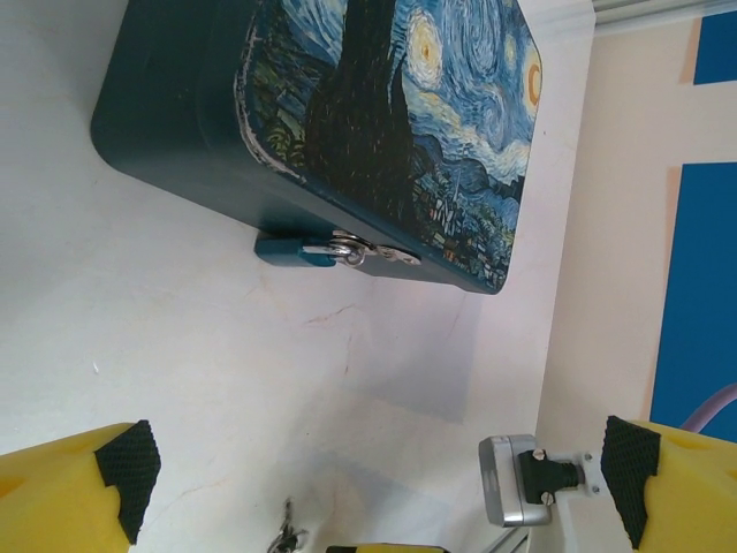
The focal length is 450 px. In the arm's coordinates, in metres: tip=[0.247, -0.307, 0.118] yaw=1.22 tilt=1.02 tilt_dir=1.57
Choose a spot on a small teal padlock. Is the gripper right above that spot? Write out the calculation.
Small teal padlock: at (296, 250)
Going straight down, the gripper lands at: (121, 357)
Offset right in the picture ≈ 0.059 m
Offset up in the picture ≈ 0.032 m
Picture right, in the arm's axes = (cos(yaw), sin(yaw)) = (cos(1.22), sin(1.22)) = (0.344, 0.939)
Picture up, in the arm's axes = (-sin(yaw), cos(yaw)) = (-0.939, 0.344)
Move = offset right × picture right + offset up × picture up = 0.059 × (0.344, 0.939) + 0.032 × (-0.939, 0.344) = (-0.010, 0.066) m
New position = tip + move = (0.247, -0.307) + (-0.010, 0.066) = (0.237, -0.241) m
Distance to move = √((-0.010)² + 0.066²) = 0.067 m
Lined up (within 0.02 m)? 0.067 ≥ 0.02, so no
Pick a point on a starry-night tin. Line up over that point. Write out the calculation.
Starry-night tin: at (380, 127)
Going straight down, the gripper lands at: (121, 357)
Offset right in the picture ≈ 0.041 m
Offset up in the picture ≈ 0.071 m
Picture right, in the arm's axes = (cos(yaw), sin(yaw)) = (cos(1.22), sin(1.22)) = (0.344, 0.939)
Picture up, in the arm's axes = (-sin(yaw), cos(yaw)) = (-0.939, 0.344)
Move = offset right × picture right + offset up × picture up = 0.041 × (0.344, 0.939) + 0.071 × (-0.939, 0.344) = (-0.053, 0.063) m
New position = tip + move = (0.247, -0.307) + (-0.053, 0.063) = (0.194, -0.244) m
Distance to move = √((-0.053)² + 0.063²) = 0.082 m
Lined up already (within 0.02 m)? 0.082 ≥ 0.02, so no
